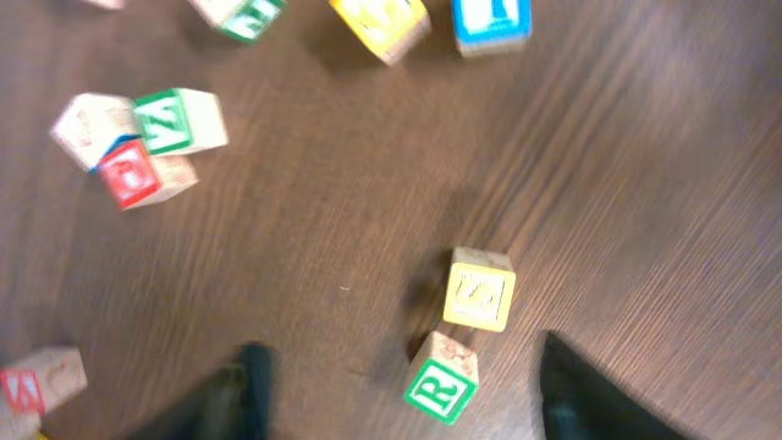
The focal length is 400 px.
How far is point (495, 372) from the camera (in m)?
0.234
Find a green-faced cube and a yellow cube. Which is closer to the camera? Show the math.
Green-faced cube: pixel (177, 114), depth ≈ 20.4 cm
Yellow cube: pixel (389, 22), depth ≈ 17.6 cm
Compare the depths: 17.6 < 20.4
Closer to the camera: yellow cube
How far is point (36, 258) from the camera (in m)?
0.278
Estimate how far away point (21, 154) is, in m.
0.262
